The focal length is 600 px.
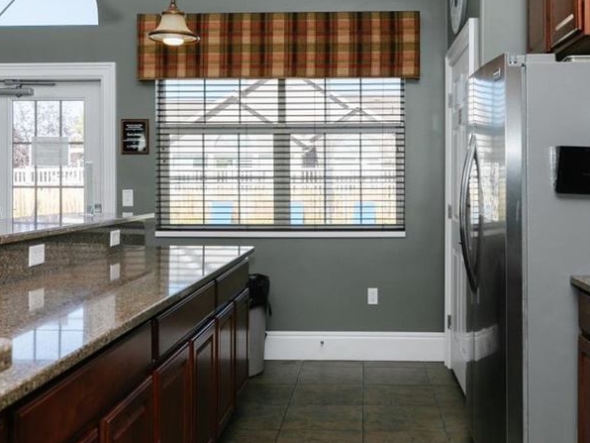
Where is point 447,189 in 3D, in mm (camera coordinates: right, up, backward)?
(1073, 222, -4145)

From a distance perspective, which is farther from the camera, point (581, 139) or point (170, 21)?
point (170, 21)

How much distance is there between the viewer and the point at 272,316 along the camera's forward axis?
4.37 m

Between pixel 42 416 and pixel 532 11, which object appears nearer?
pixel 42 416

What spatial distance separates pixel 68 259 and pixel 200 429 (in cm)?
89

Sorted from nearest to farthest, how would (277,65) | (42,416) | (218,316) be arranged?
(42,416) → (218,316) → (277,65)

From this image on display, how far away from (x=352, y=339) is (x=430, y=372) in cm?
60

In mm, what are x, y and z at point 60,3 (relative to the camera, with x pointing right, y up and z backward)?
(-1713, 1603, -4467)

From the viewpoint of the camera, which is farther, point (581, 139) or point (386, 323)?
point (386, 323)

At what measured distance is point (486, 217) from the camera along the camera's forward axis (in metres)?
2.51

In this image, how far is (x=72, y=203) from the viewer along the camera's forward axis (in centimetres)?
455

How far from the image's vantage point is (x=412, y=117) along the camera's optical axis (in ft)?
13.8

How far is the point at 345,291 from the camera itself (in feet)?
14.2

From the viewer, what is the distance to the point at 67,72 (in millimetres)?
4387

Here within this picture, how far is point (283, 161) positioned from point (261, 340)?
127 centimetres

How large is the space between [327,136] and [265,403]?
1.88 m

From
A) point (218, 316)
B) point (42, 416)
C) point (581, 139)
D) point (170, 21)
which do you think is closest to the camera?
point (42, 416)

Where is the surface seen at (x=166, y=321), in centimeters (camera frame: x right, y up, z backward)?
(-42, -33, -205)

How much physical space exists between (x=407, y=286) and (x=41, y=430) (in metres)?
3.30

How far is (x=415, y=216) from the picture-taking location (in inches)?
168

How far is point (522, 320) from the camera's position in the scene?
230cm

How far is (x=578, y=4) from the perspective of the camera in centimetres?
226

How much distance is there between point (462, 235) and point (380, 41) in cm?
198
